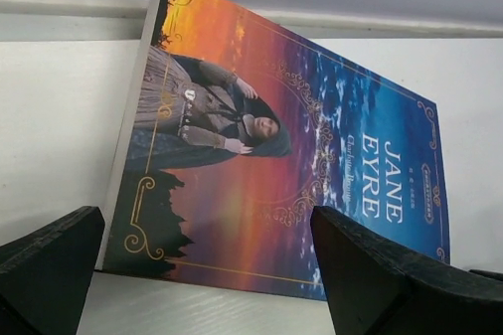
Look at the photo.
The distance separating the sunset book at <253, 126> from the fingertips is 2.5 inches.
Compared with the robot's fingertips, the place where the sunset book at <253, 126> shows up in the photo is higher.
